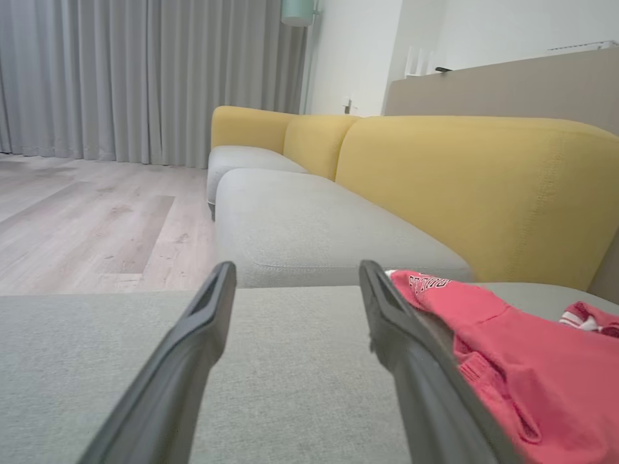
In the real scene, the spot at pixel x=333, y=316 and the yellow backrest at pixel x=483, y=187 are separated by 61.9 centimetres, point to point.
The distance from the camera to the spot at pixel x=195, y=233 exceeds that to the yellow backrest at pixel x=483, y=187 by 76.2 centimetres.
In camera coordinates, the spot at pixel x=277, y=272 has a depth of 57.9 centimetres.
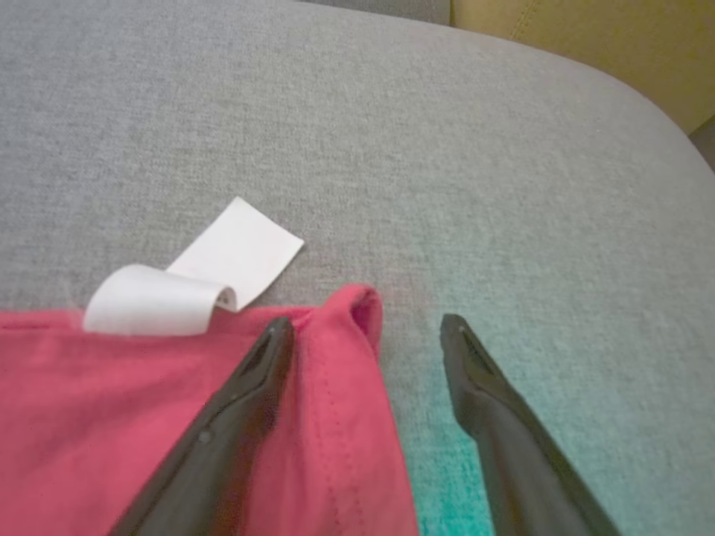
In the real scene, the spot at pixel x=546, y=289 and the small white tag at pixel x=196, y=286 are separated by 11.5 centimetres, point to point.
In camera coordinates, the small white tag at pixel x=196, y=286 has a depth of 8.9 centimetres.
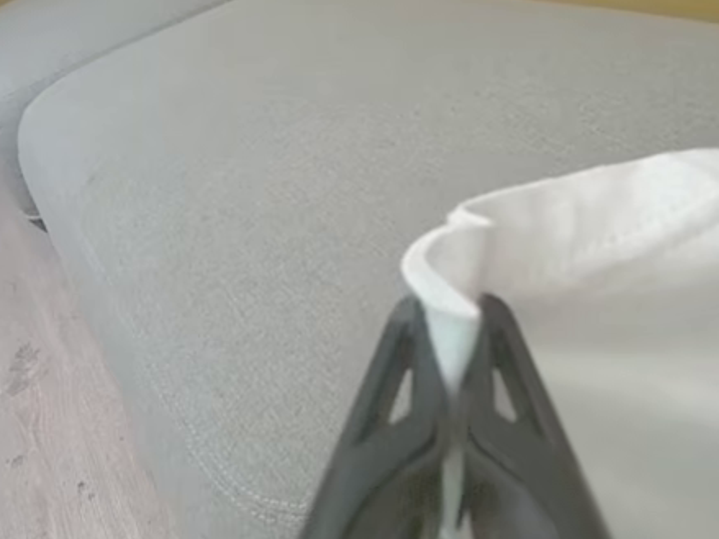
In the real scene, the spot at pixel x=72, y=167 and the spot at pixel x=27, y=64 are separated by 69.0 centimetres, point to point.
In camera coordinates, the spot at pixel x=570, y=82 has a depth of 58.5 centimetres.
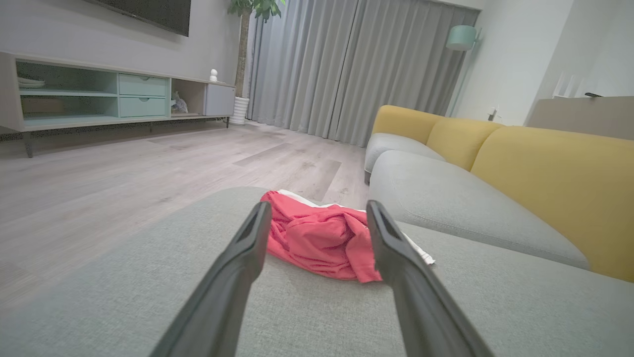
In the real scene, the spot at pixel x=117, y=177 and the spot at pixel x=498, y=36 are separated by 334.2 centimetres, point to point.
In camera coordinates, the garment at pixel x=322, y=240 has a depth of 26.5 centimetres.
